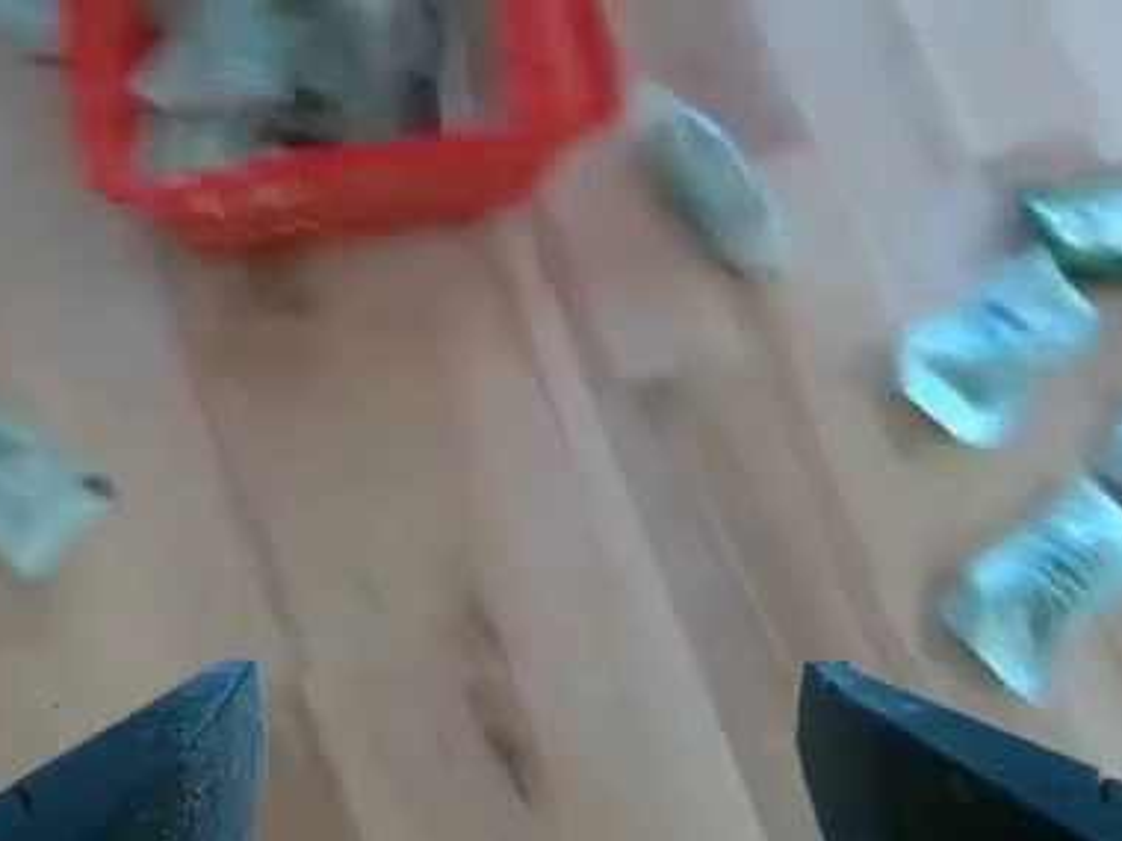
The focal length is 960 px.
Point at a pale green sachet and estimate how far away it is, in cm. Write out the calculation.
Location: (1070, 565)
Endpoints: (1005, 540), (1088, 620)
Span in pixels = sqrt((1088 - 1005)^2 + (620 - 540)^2) = 115 px
Actual span ≈ 2.9 cm
Distance from the camera = focal length * actual span / span in pixels = 960 * 2.9 / 115 = 24.2 cm
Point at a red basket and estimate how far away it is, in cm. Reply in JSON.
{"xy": [426, 178], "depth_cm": 21.7}
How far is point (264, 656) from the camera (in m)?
0.23
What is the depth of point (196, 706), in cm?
9.2
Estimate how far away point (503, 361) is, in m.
0.25
